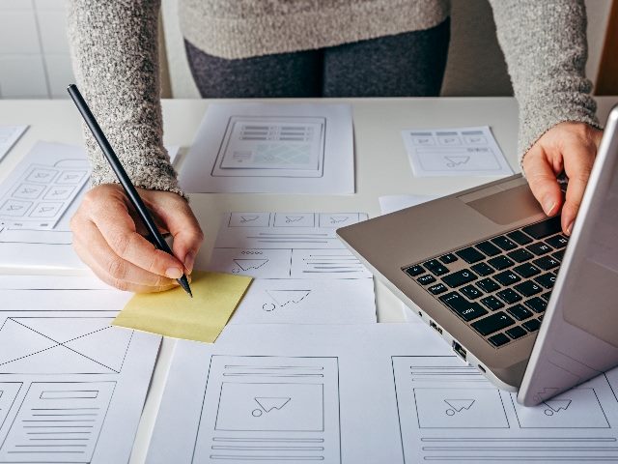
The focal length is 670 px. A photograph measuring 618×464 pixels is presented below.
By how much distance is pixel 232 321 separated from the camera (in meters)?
0.57

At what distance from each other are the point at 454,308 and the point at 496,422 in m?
0.10

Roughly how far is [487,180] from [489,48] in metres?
1.02

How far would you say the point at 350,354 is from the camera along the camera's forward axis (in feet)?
1.74

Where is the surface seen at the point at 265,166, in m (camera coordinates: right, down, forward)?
(-0.05, -0.08, 0.83)

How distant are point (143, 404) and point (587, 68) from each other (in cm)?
167

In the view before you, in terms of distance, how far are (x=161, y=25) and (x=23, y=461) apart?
147 cm

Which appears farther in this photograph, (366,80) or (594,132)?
(366,80)

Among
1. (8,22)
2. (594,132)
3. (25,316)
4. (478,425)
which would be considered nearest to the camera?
(478,425)

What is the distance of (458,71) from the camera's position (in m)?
1.74

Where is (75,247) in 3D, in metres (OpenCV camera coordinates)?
(-0.22, 0.01, 0.63)

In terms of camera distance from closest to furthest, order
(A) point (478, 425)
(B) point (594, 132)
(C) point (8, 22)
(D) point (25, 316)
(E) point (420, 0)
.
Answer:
1. (A) point (478, 425)
2. (D) point (25, 316)
3. (B) point (594, 132)
4. (E) point (420, 0)
5. (C) point (8, 22)

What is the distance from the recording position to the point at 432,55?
1081 millimetres

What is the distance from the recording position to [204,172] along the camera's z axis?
0.83 m

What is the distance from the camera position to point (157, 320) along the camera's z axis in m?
0.57

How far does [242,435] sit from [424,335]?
174 millimetres

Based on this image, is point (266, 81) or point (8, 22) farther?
point (8, 22)

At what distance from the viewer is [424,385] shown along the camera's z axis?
0.50 meters

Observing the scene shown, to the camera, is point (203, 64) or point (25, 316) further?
point (203, 64)

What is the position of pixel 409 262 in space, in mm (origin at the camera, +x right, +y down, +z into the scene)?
(90, 27, 598)

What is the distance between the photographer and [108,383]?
1.66ft

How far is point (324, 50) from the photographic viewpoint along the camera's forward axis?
107cm

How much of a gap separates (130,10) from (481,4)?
111cm
